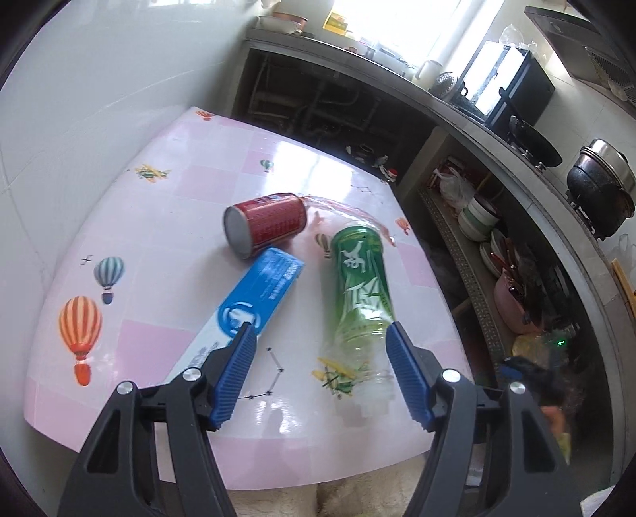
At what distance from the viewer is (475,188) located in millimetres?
1002

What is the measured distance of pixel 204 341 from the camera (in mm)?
178

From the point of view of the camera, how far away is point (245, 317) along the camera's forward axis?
0.204 metres

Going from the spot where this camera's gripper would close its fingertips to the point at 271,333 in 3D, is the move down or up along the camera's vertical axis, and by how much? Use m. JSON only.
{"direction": "down", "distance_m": 0.031}

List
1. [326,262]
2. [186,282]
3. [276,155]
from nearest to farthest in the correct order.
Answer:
1. [186,282]
2. [326,262]
3. [276,155]

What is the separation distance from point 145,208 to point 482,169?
1.313 metres

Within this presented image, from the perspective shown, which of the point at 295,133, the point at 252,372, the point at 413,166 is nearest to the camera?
the point at 252,372

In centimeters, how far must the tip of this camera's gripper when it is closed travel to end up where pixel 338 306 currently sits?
13.2

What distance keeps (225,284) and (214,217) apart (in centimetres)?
10.7

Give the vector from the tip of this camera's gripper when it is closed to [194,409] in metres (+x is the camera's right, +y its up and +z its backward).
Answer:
(-0.037, -0.008, 0.072)

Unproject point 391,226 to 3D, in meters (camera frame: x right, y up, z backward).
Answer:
(0.141, 0.081, -0.455)

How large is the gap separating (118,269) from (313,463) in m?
0.280

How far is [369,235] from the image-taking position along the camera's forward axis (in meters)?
0.292

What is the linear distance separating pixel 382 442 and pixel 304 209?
0.282 metres

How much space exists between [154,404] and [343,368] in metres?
0.209

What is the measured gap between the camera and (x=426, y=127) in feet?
3.619

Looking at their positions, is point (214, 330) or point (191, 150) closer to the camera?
point (214, 330)

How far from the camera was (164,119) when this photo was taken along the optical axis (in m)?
0.413

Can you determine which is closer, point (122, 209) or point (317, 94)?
point (122, 209)

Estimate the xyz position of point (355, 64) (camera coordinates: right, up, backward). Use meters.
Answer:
(0.166, 0.897, -0.790)

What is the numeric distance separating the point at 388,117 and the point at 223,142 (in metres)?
1.169

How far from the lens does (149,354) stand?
0.573ft

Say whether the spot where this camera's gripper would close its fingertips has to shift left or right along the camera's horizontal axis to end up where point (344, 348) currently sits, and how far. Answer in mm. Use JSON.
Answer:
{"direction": "right", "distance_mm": 27}

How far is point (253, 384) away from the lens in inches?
7.89

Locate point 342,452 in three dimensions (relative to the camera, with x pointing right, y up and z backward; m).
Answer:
(0.022, -0.173, -0.183)

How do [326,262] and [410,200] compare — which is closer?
[326,262]

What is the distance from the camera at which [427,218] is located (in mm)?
1176
